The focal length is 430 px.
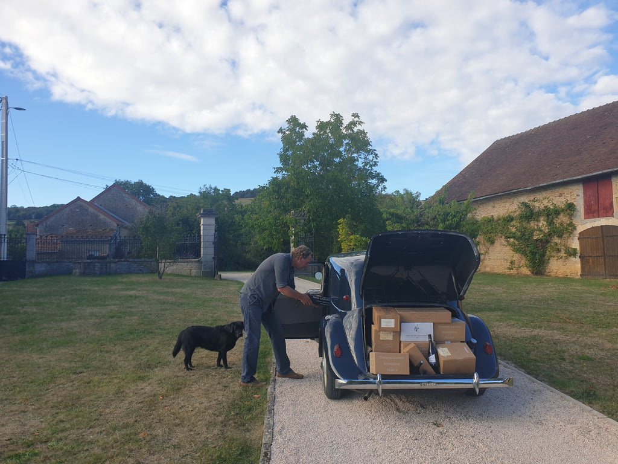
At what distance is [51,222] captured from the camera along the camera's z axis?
117 ft

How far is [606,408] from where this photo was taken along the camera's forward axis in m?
4.02

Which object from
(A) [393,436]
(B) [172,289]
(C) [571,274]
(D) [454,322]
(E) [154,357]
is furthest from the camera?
(C) [571,274]

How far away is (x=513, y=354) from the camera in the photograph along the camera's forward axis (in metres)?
6.03

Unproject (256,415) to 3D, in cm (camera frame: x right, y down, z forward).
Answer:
(-48, 170, 395)

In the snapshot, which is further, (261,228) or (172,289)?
(261,228)

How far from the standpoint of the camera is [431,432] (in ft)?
11.6

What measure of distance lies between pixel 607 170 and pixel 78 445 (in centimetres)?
1966

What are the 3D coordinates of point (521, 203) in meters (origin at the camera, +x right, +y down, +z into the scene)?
(10.43, -1.41, 21.00)

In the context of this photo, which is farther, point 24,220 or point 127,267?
point 24,220

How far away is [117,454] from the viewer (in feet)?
10.3

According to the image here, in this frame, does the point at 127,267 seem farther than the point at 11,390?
Yes

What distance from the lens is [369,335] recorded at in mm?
4504

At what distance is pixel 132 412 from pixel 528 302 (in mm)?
10234

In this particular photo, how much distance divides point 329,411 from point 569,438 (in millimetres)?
1978

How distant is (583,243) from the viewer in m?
18.5

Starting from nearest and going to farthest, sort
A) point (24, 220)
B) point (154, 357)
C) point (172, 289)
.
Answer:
point (154, 357)
point (172, 289)
point (24, 220)

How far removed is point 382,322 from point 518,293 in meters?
10.9

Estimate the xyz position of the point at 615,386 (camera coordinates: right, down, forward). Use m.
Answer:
(3.32, 1.67, 4.62)

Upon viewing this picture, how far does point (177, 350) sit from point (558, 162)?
813 inches

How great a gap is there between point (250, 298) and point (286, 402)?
121 cm

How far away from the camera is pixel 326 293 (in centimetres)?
569

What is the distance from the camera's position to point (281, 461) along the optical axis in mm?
3066
